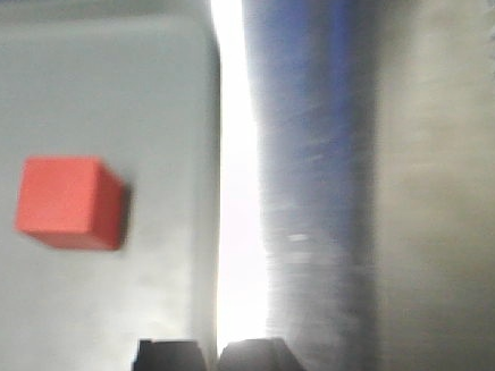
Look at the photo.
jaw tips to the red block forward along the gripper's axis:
13.8 centimeters
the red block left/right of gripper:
left
